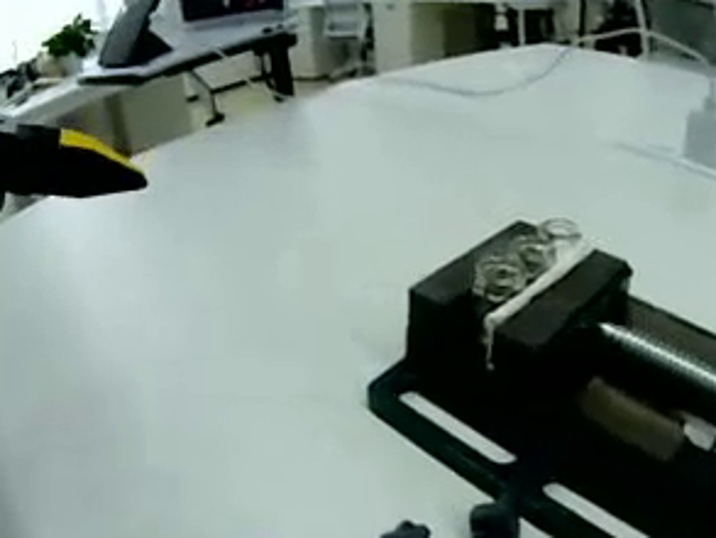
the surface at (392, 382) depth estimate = 22 cm
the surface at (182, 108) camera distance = 279 cm
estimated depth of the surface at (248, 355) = 25 cm
